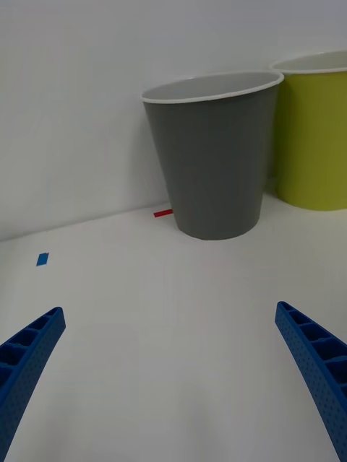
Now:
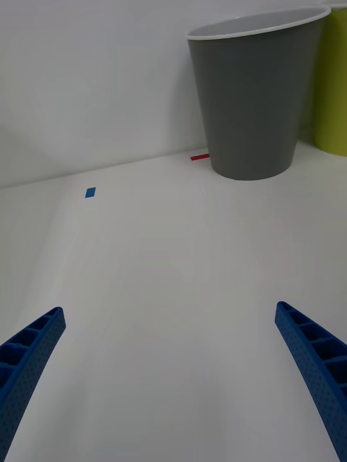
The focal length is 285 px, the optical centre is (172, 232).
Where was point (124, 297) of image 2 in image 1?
[78, 406]
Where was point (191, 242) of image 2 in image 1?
[158, 321]
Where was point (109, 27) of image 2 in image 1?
[59, 87]
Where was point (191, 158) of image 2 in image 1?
[154, 214]
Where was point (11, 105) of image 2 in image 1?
out of view
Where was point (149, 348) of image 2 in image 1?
out of view
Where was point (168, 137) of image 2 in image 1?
[128, 193]
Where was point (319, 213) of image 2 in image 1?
[294, 277]
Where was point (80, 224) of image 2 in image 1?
[29, 301]
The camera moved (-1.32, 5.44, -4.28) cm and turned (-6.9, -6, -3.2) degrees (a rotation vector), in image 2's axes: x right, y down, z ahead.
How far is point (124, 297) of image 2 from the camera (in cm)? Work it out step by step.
Match in image 1: (78, 406)
Lens distortion: small
Corrected for the turn = (78, 406) rotated by (6.9, 6, 3.2) degrees = (107, 354)
Parallax in y = 354 − 297 = 57 px
Pixels from centre = 354 − 232 = 122 px
Depth = (focal length × move down − pixels from centre × move ahead) ÷ parallax = (285 × 5.44 − 122 × (-4.28)) ÷ 57 = (1550.4 − (-522.16)) ÷ 57 = 2072.56 ÷ 57 = 36.4 cm
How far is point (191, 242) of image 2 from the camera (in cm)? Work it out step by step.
Match in image 1: (158, 321)
Lens distortion: small
Corrected for the turn = (158, 321) rotated by (6.9, 6, 3.2) degrees = (184, 284)
Parallax in y = 284 − 242 = 42 px
Pixels from centre = 284 − 232 = 52 px
Depth = (focal length × move down − pixels from centre × move ahead) ÷ parallax = (285 × 5.44 − 52 × (-4.28)) ÷ 42 = (1550.4 − (-222.56)) ÷ 42 = 1772.96 ÷ 42 = 42.2 cm
